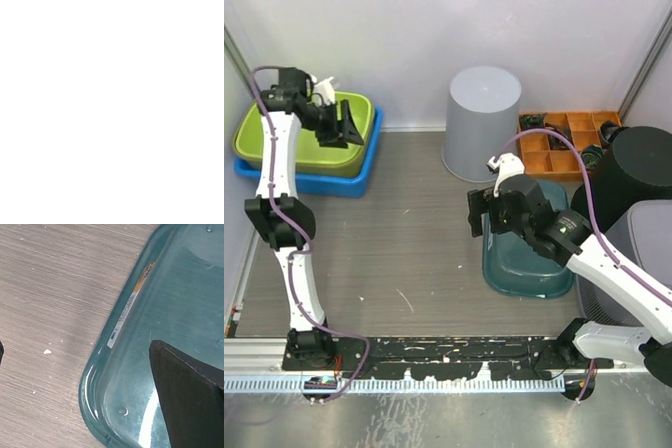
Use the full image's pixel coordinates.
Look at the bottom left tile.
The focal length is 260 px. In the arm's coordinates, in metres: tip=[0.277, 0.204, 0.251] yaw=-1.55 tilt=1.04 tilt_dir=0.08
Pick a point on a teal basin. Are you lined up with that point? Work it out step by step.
Teal basin: pixel (194, 318)
Where the gripper would land, going straight down: (92, 351)
Error right in the image ≈ 0.119 m
Error up in the image ≈ 0.035 m
Image right, in the arm's axes = (cos(yaw), sin(yaw)) = (cos(-1.55), sin(-1.55)) = (0.021, -1.000)
Image up, in the arm's axes = (-sin(yaw), cos(yaw)) = (1.000, 0.021)
Move = error right · image right + error up · image up = 0.119 · (0.021, -1.000) + 0.035 · (1.000, 0.021) = (0.037, -0.118) m
Goal = tip + move = (0.277, 0.204) + (0.037, -0.118) = (0.314, 0.086) m
Distance to move = √(0.037² + (-0.118)²) = 0.124 m
Lined up (within 0.02 m)? 0.124 ≥ 0.02, so no
